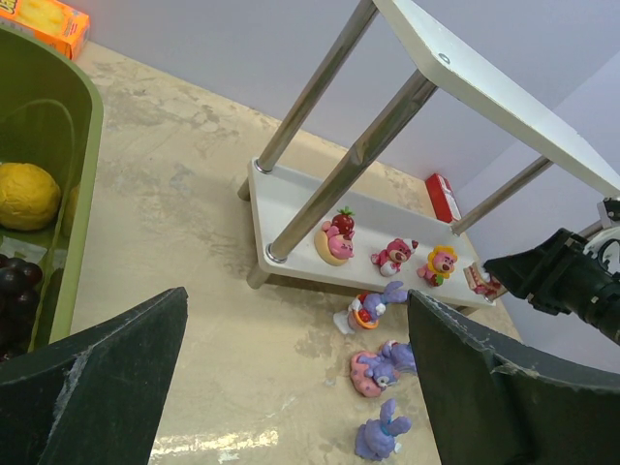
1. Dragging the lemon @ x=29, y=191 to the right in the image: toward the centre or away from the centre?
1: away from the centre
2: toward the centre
2
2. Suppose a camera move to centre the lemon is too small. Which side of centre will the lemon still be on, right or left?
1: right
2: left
2
